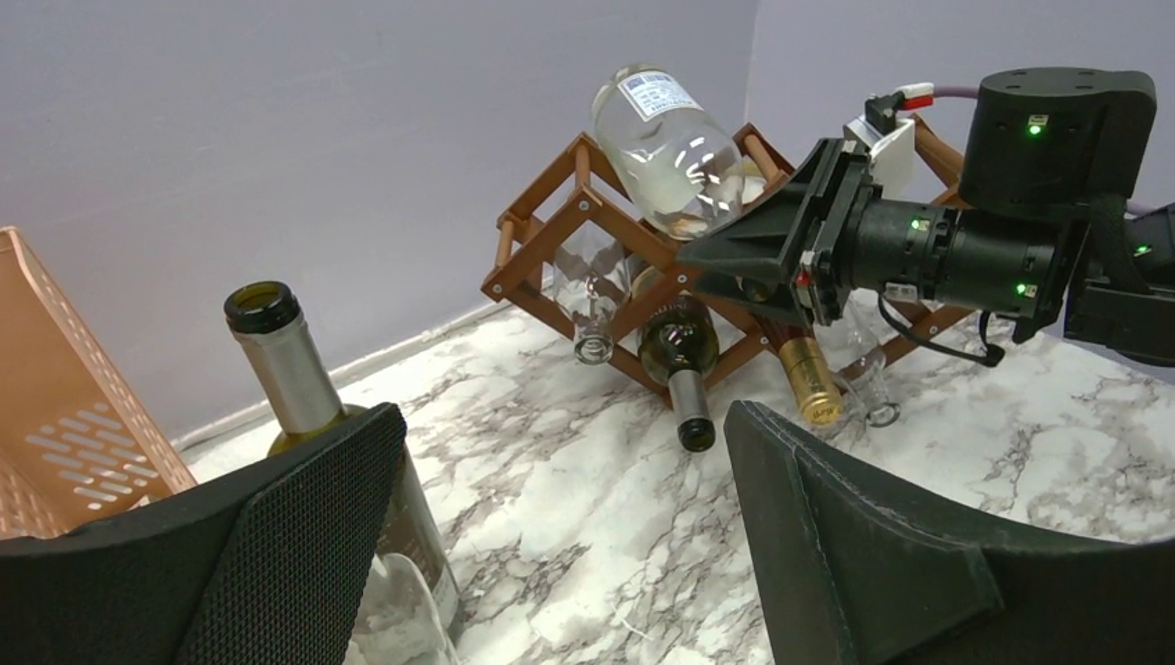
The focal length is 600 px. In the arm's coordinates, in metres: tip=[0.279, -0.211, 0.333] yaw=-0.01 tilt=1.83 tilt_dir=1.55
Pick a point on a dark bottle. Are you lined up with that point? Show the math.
Dark bottle: at (262, 311)
Going straight down, the gripper lands: below the image
Gap right in the image ≈ -0.130 m
Gap up in the image ≈ 0.098 m
Image right, in the arm's axes = (cos(yaw), sin(yaw)) = (cos(-0.01), sin(-0.01)) = (1.000, -0.010)
Image up, in the arm's axes = (-sin(yaw), cos(yaw)) = (0.010, 1.000)
Move = gap right * image right + gap up * image up = -0.130 * (1.000, -0.010) + 0.098 * (0.010, 1.000) = (-0.129, 0.099) m
New position = tip + move = (0.279, -0.211) + (-0.129, 0.099) = (0.150, -0.112) m
Length of the move = sqrt((-0.129)^2 + 0.099^2) = 0.163 m
Lined up (within 0.02 m)? 0.163 >= 0.02, so no
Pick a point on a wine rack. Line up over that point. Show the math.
Wine rack: at (532, 252)
Going straight down, the gripper lands: below the image
Gap right in the image ≈ -0.044 m
Gap up in the image ≈ 0.325 m
Image right, in the arm's axes = (cos(yaw), sin(yaw)) = (cos(-0.01), sin(-0.01)) = (1.000, -0.010)
Image up, in the arm's axes = (-sin(yaw), cos(yaw)) = (0.010, 1.000)
Move = gap right * image right + gap up * image up = -0.044 * (1.000, -0.010) + 0.325 * (0.010, 1.000) = (-0.041, 0.325) m
New position = tip + move = (0.279, -0.211) + (-0.041, 0.325) = (0.238, 0.114) m
Length of the move = sqrt((-0.041)^2 + 0.325^2) = 0.328 m
Already lined up (within 0.02 m)? 0.328 >= 0.02, so no
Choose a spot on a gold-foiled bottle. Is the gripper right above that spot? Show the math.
Gold-foiled bottle: at (789, 338)
Going straight down, the gripper lands: below the image
Gap right in the image ≈ 0.147 m
Gap up in the image ≈ 0.251 m
Image right, in the arm's axes = (cos(yaw), sin(yaw)) = (cos(-0.01), sin(-0.01)) = (1.000, -0.010)
Image up, in the arm's axes = (-sin(yaw), cos(yaw)) = (0.010, 1.000)
Move = gap right * image right + gap up * image up = 0.147 * (1.000, -0.010) + 0.251 * (0.010, 1.000) = (0.150, 0.250) m
New position = tip + move = (0.279, -0.211) + (0.150, 0.250) = (0.429, 0.039) m
Length of the move = sqrt(0.150^2 + 0.250^2) = 0.292 m
Lined up (within 0.02 m)? 0.292 >= 0.02, so no
